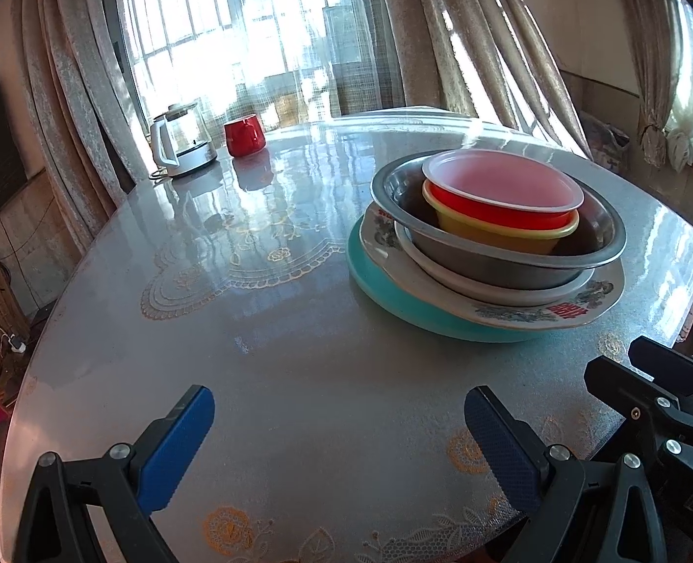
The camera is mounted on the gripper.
<question>Which is farther out, the surface at x=272, y=318 or the surface at x=352, y=363?</question>
<answer>the surface at x=272, y=318</answer>
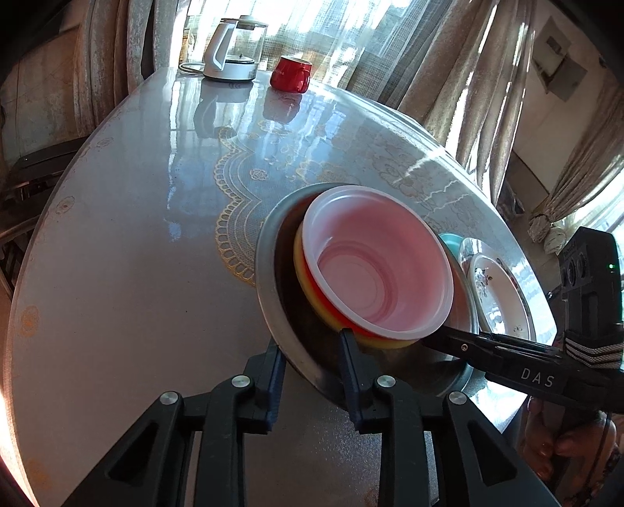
<question>Which is farther out, the surface at x=180, y=399 or the surface at x=388, y=282?</question>
<answer>the surface at x=388, y=282</answer>
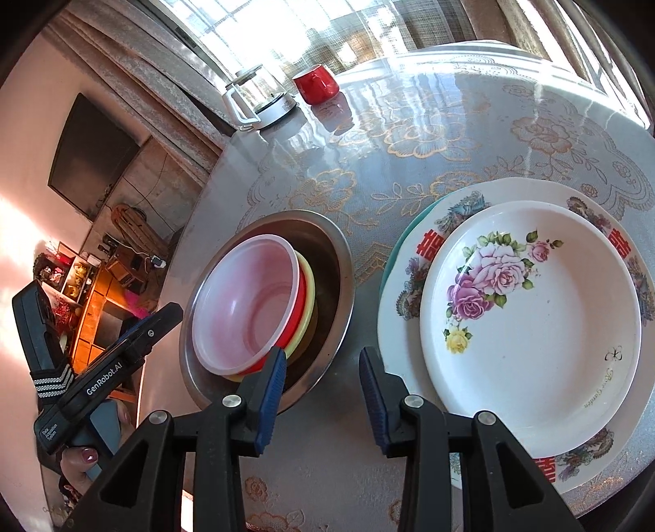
<question>Which is farther out, the surface at x=403, y=358 or the surface at x=198, y=403?</question>
<answer>the surface at x=198, y=403</answer>
